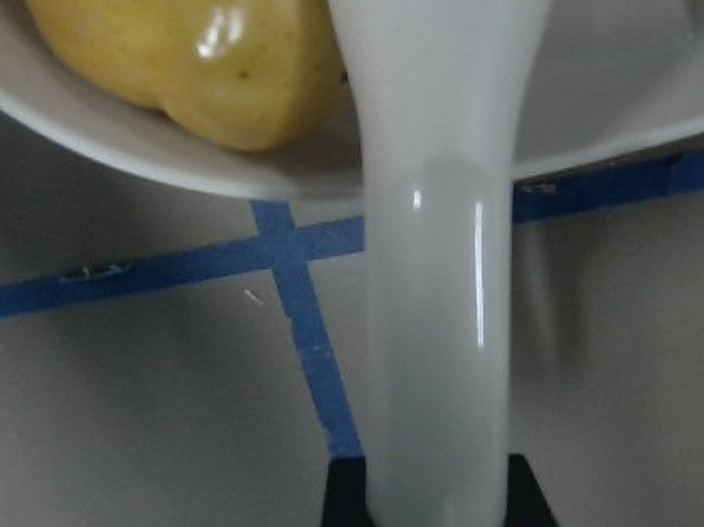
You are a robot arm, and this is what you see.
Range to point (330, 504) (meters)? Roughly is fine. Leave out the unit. 0.14
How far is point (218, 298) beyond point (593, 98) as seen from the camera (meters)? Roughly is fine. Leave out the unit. 0.05
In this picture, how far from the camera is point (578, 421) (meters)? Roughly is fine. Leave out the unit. 0.21
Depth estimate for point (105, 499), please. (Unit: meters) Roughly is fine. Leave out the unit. 0.25
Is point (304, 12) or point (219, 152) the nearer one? point (304, 12)
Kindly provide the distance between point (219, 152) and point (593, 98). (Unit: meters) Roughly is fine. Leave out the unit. 0.08
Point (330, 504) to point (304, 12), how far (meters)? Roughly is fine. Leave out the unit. 0.09
